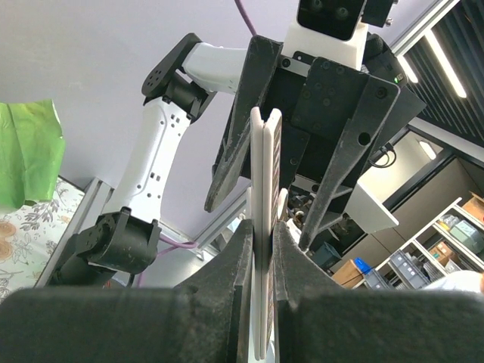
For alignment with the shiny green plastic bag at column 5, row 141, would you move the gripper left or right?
It's left for the shiny green plastic bag at column 5, row 141.

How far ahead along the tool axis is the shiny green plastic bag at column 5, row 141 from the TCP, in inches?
The shiny green plastic bag at column 5, row 141 is 4.8 in ahead.

